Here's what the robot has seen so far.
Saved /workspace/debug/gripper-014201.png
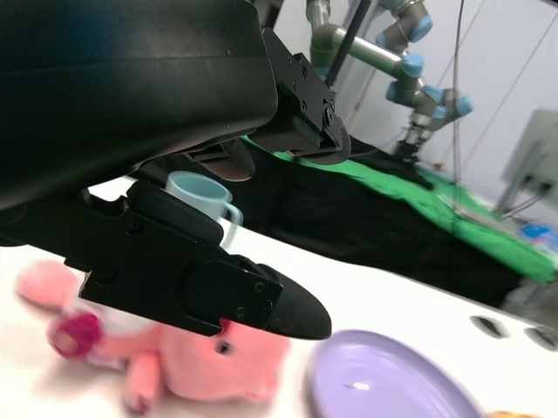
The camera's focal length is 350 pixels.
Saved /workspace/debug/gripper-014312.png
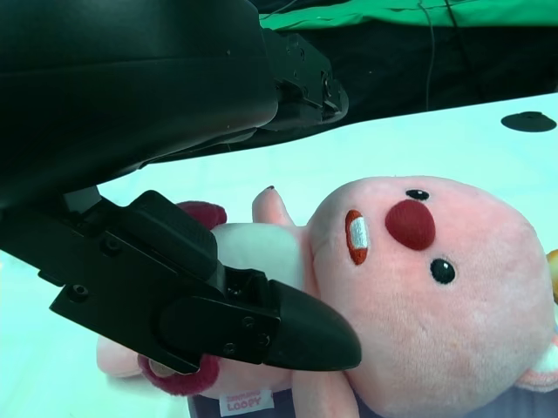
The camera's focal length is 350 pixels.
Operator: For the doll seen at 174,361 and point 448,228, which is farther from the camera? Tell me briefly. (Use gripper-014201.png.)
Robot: Point 448,228, it's more distant.
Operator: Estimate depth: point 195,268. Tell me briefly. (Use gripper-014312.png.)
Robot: Around 8.4 centimeters.
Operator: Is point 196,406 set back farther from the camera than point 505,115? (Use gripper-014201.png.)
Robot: No
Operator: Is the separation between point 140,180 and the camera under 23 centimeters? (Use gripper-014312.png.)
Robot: No
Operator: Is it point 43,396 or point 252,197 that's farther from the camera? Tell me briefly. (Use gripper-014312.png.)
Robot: Probably point 252,197.
